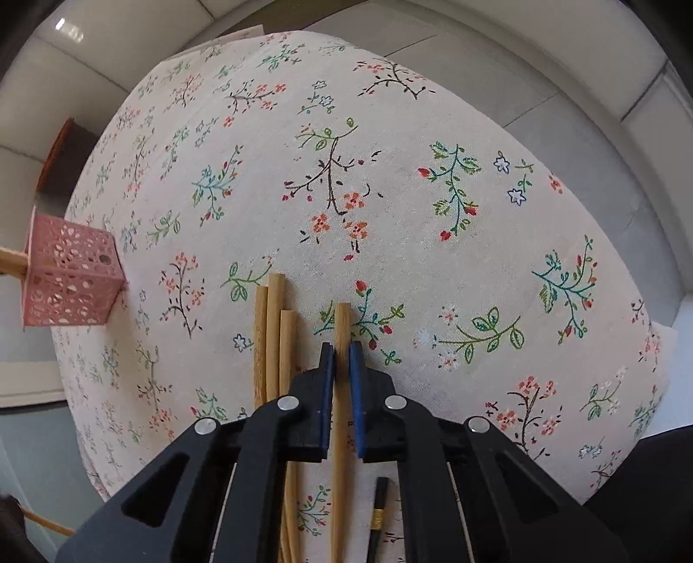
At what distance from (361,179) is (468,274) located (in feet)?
0.233

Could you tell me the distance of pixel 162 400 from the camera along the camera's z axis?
0.156m

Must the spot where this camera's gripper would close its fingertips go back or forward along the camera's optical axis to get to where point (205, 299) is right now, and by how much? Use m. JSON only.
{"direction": "forward", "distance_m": 0.019}

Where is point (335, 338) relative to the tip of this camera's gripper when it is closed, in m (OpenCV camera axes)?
(-0.005, -0.012, -0.002)

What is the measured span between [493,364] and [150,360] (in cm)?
22.5

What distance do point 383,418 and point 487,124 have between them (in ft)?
0.504

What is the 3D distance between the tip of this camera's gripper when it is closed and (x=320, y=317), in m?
0.025

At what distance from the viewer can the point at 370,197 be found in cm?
12.8

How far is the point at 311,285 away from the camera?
0.433 feet

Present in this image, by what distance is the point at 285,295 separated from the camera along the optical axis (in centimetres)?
13.5

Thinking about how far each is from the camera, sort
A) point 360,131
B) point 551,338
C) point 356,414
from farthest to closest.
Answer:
1. point 360,131
2. point 551,338
3. point 356,414

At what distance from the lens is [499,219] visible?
111mm

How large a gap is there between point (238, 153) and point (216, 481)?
0.176 m

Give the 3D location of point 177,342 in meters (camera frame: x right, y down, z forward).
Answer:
(-0.111, 0.038, 0.153)

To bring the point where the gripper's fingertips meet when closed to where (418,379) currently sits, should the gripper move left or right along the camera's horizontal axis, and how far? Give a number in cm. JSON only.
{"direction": "right", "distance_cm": 3.5}

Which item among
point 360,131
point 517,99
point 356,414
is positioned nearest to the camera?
point 356,414

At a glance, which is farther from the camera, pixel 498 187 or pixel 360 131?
pixel 360 131

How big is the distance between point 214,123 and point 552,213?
23.6 cm

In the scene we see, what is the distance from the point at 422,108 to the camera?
12.3 cm

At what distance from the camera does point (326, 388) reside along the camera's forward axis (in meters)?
0.088

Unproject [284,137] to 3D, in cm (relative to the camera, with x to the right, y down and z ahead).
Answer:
(-3.6, -9.2, 14.4)

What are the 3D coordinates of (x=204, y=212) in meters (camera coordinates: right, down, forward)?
(-0.091, -0.049, 0.154)

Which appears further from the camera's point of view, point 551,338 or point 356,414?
point 551,338

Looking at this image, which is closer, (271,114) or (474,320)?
(474,320)

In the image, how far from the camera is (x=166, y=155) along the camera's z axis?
176 millimetres

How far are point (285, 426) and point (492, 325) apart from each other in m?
0.098

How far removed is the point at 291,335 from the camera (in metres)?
0.128
